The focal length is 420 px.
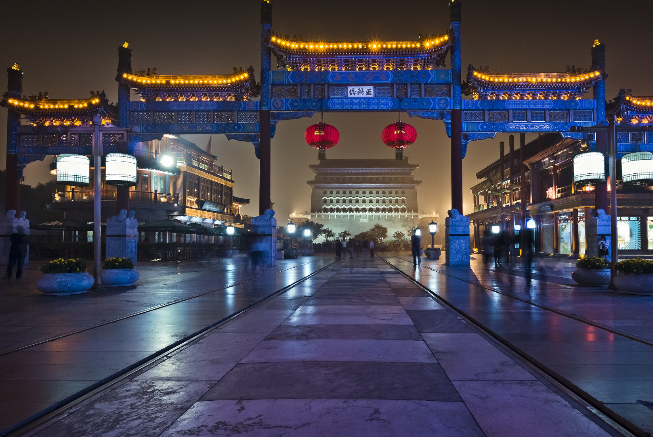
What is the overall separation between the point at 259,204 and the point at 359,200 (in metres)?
54.4

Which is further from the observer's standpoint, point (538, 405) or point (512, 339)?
point (512, 339)

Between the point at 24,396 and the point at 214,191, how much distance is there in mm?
47471

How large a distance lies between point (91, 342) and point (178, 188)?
1555 inches

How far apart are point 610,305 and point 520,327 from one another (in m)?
3.20

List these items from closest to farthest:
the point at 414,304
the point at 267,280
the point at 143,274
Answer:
1. the point at 414,304
2. the point at 267,280
3. the point at 143,274

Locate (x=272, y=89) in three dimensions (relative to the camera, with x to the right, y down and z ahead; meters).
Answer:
(-2.60, -6.37, 21.23)

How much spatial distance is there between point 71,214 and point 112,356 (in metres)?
39.7

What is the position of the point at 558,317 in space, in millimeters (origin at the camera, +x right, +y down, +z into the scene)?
(3645, 1551, 6190)

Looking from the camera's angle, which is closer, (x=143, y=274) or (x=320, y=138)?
(x=143, y=274)

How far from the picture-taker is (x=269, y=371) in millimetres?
3760

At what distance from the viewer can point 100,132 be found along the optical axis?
1163cm

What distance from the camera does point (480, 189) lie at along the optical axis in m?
50.1

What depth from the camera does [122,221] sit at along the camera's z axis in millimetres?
19918

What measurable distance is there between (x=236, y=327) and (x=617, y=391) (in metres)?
4.62

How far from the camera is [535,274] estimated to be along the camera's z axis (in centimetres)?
1502

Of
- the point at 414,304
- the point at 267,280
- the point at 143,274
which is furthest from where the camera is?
the point at 143,274

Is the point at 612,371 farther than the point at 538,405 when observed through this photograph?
Yes

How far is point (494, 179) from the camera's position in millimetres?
44531

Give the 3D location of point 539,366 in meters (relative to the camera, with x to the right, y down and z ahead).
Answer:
(2.01, 1.40, 3.71)

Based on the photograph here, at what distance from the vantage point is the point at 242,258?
3247 centimetres

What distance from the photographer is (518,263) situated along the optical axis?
23.7 m

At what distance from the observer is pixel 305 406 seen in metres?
2.89
